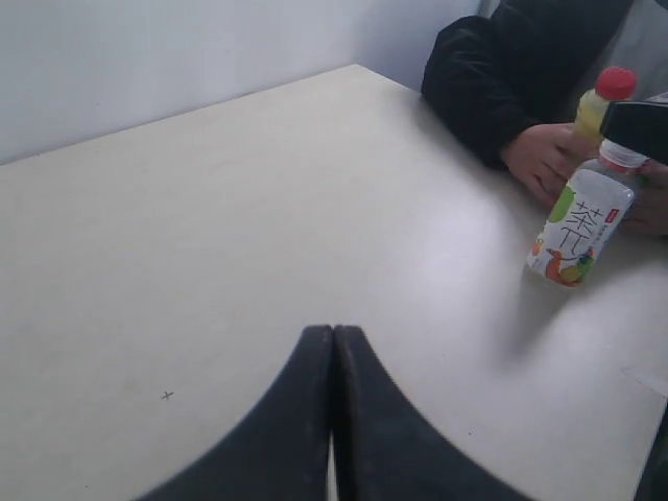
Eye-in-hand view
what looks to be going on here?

handling bottled drinks at a table

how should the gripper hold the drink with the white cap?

grip it gently around the body and keep it upright so the plastic doesn't get crushed.

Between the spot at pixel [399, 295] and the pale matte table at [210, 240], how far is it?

About 207 mm.

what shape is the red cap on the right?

short and round, like a cylinder

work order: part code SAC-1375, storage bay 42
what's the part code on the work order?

SAC-1375

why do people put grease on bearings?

it cuts down friction and wear so the parts turn smoothly.

